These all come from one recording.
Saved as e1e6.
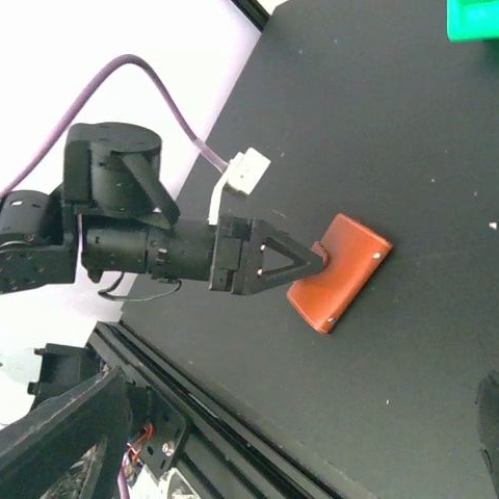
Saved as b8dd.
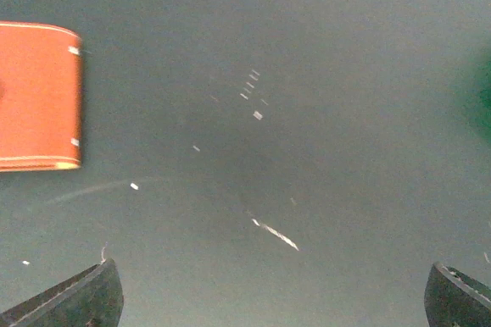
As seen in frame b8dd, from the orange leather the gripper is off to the right.
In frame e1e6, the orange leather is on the right.
